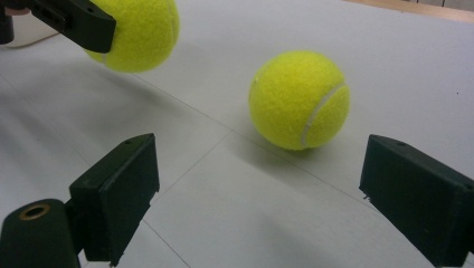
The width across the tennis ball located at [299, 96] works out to 0.060m.
